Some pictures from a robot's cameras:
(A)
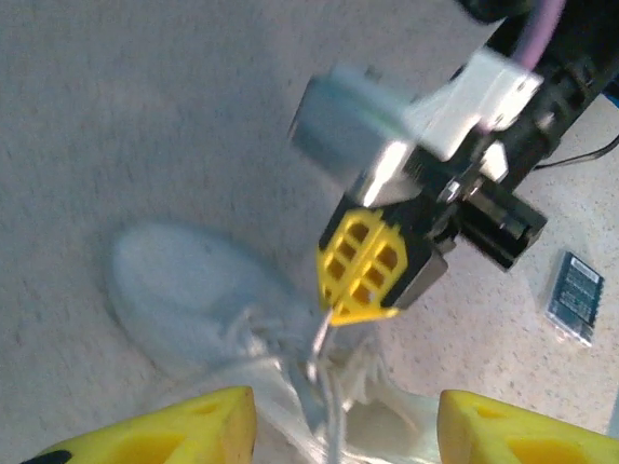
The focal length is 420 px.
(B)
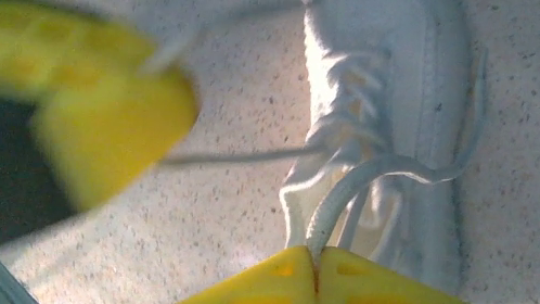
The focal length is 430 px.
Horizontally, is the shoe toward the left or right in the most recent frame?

right

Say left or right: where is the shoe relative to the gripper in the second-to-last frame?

left

